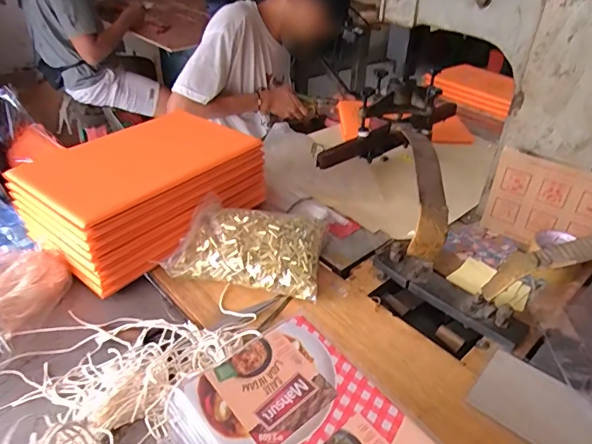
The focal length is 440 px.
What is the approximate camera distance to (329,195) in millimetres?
891

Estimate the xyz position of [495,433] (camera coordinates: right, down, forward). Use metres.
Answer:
(0.230, 0.244, 0.494)

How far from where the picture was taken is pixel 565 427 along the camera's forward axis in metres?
0.49

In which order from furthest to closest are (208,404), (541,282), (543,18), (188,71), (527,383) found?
(188,71)
(541,282)
(543,18)
(527,383)
(208,404)

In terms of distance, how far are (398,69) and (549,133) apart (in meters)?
0.33

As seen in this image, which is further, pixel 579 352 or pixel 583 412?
pixel 579 352

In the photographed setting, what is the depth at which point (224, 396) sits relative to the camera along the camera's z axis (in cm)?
35.0

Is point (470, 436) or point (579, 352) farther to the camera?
point (579, 352)

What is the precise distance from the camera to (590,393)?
0.52 m

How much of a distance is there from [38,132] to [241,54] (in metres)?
1.84

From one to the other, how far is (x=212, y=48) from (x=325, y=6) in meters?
0.34

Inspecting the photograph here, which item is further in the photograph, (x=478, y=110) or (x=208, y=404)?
(x=478, y=110)

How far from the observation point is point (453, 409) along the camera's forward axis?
514 mm

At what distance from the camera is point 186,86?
3.721ft

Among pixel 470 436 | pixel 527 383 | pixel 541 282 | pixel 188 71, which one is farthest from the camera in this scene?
pixel 188 71

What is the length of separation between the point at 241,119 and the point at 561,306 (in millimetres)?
954

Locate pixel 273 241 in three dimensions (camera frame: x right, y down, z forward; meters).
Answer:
(-0.034, 0.029, 0.679)

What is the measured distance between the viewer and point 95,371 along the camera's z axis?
57.5 cm

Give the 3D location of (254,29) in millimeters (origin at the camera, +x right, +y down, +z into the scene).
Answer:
(-104, -484, 1115)

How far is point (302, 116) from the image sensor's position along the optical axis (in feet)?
4.29

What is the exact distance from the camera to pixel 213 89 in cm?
117.7

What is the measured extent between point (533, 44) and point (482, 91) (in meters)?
0.78

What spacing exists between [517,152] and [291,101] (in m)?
0.71
